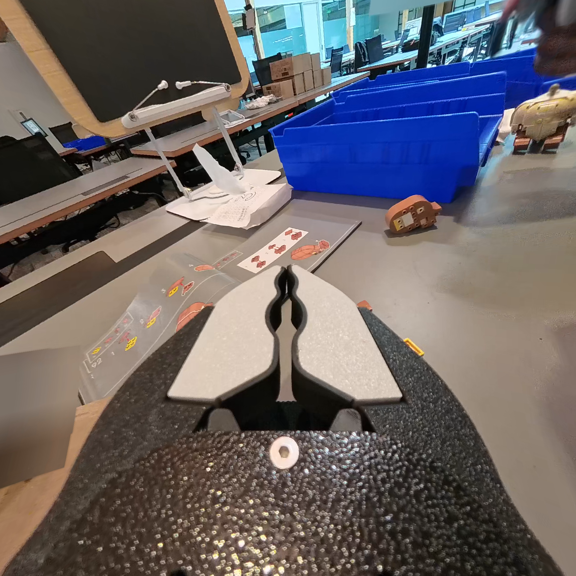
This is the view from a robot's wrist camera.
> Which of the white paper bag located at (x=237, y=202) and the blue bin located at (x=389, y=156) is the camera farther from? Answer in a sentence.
Given the white paper bag located at (x=237, y=202) and the blue bin located at (x=389, y=156), the farther one from the lens is the white paper bag.
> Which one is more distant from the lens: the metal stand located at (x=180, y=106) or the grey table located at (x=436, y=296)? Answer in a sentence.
Comparing the metal stand located at (x=180, y=106) with the grey table located at (x=436, y=296), the object at greater depth is the metal stand.
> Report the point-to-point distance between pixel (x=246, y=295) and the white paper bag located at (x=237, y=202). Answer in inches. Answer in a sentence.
Measured in 3D, the distance from pixel (x=246, y=295) to the white paper bag located at (x=237, y=202) is 13.2 in.
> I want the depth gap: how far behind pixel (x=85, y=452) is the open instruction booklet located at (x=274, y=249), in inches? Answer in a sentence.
The open instruction booklet located at (x=274, y=249) sits deeper in the scene than pixel (x=85, y=452), by 10.4 in.
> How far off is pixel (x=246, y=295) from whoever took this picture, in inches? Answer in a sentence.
The image puts pixel (x=246, y=295) at a depth of 4.0 in.
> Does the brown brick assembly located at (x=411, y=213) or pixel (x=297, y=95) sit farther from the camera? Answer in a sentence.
Of the brown brick assembly located at (x=411, y=213) and pixel (x=297, y=95), the more remote from the camera is pixel (x=297, y=95).
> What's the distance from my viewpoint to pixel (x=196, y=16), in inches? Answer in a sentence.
The distance between the lens and pixel (x=196, y=16) is 16.8 in.
